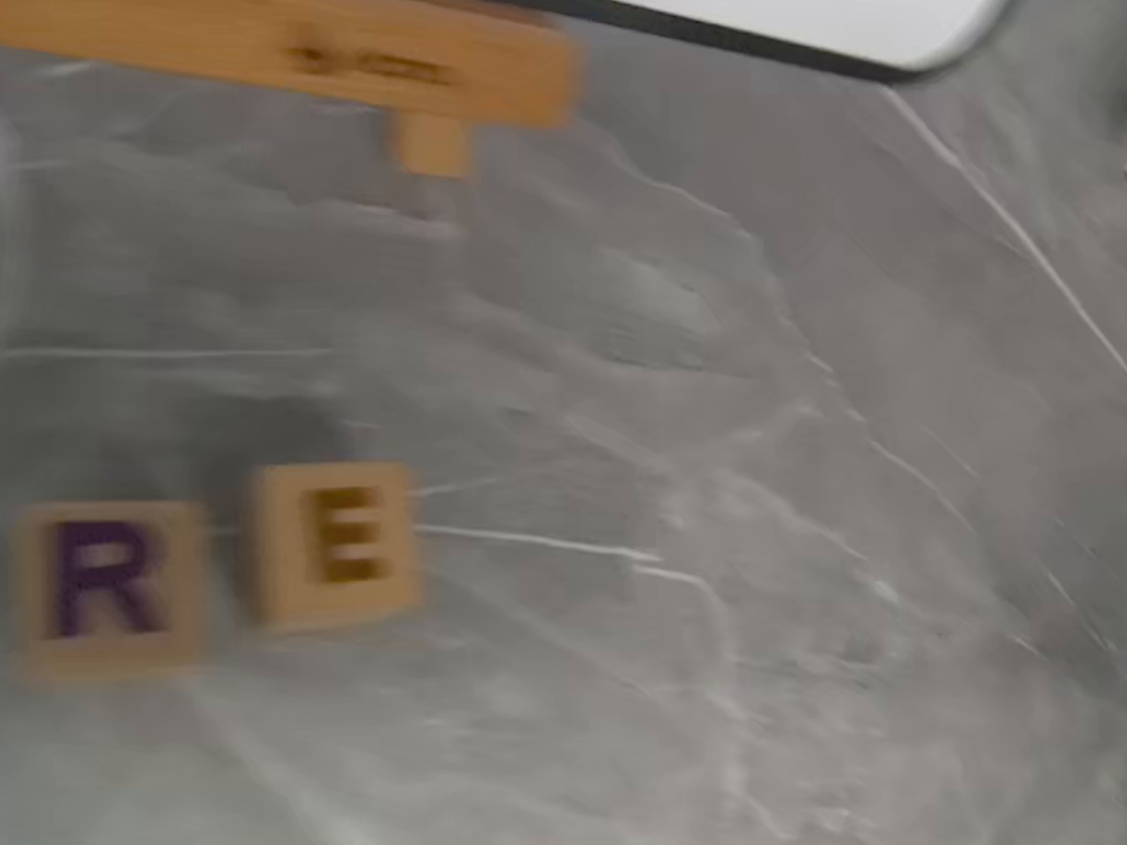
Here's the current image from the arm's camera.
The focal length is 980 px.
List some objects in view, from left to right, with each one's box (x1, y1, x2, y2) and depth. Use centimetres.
1. wooden letter block: [12, 502, 209, 681]; 17.7 cm
2. wooden letter block: [253, 462, 424, 632]; 19.8 cm

